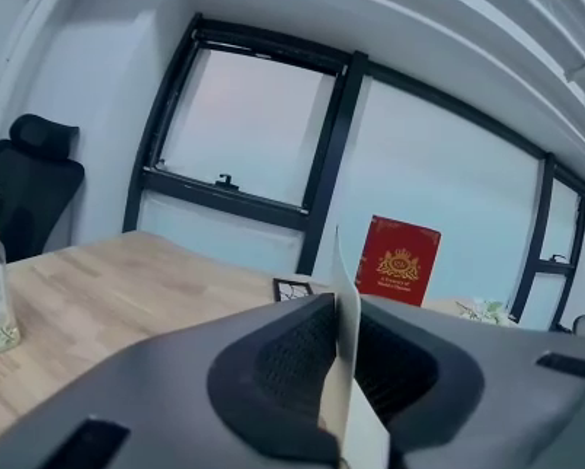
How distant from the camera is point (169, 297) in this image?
1.533 ft

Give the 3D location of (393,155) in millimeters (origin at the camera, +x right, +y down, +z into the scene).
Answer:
(524, -407, 1014)

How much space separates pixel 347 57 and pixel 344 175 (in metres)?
0.62

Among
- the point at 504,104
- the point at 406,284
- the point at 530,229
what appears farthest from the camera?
the point at 530,229

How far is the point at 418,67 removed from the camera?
787 mm

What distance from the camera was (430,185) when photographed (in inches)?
40.84

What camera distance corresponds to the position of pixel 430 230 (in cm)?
45.8

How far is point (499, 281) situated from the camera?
3.793 ft

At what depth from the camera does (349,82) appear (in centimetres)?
86.3

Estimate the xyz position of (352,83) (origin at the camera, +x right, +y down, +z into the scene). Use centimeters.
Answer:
(26.9, -71.8, 86.5)

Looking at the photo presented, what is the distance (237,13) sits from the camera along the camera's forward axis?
2.465 ft

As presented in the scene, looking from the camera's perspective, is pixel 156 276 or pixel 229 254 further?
pixel 229 254

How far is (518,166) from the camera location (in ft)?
3.26

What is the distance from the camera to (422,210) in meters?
1.06

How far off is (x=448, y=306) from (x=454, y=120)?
1065mm

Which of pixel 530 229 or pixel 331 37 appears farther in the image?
pixel 530 229

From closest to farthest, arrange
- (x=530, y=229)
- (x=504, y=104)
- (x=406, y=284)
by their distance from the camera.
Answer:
(x=406, y=284), (x=504, y=104), (x=530, y=229)

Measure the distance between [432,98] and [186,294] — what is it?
140.5cm

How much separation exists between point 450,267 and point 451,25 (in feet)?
4.39

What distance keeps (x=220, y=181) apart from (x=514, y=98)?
1635 millimetres

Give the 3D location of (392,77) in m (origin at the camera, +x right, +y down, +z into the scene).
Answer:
(0.506, -0.820, 0.889)

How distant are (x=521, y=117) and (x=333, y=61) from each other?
120.3 centimetres

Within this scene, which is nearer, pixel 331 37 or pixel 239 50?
pixel 331 37
